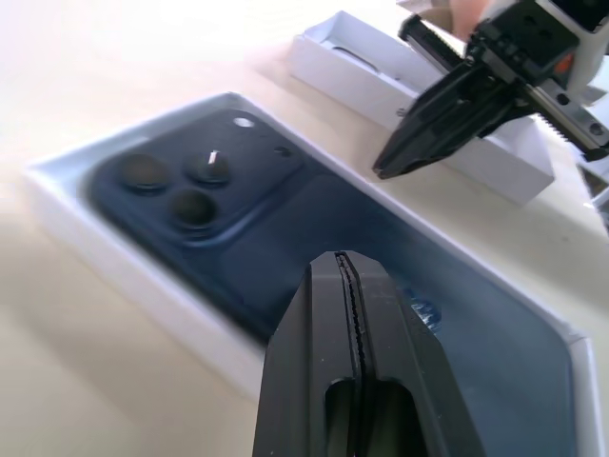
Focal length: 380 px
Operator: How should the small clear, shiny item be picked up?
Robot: Gently, with a light grip
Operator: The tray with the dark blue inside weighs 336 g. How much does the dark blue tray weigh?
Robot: The tray weighs 336 g.
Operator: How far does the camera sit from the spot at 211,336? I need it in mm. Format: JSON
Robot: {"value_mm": 108}
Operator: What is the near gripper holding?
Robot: It doesn't appear to be holding anything, as its jaws look closed.
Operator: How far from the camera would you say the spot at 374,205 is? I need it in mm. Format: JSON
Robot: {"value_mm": 168}
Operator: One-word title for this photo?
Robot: Robotics
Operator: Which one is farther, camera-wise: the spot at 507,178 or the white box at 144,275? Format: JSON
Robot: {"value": "spot at 507,178"}
